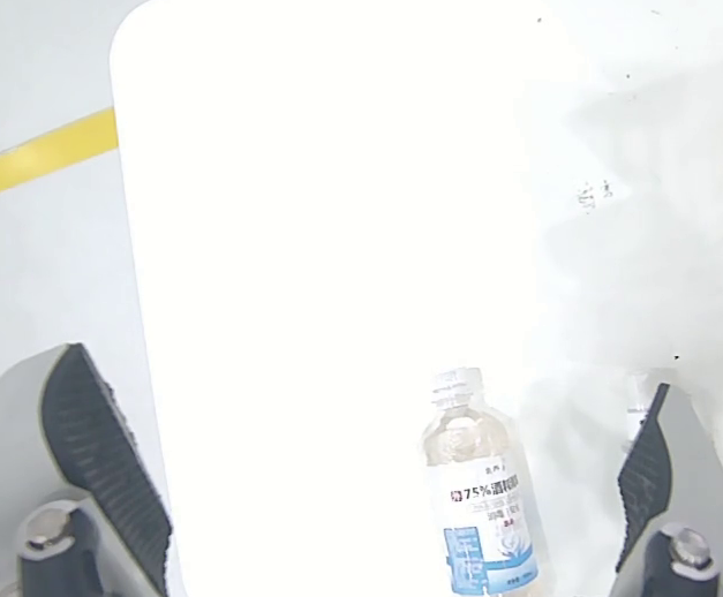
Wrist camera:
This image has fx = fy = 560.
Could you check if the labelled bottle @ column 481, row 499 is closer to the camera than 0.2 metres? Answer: No.
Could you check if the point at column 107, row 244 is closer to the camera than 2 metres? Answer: Yes.
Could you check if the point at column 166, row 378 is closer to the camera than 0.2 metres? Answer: No.
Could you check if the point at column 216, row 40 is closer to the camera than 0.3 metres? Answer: No.
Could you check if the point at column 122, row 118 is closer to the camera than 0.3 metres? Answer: No.
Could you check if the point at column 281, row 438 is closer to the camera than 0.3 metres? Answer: No.
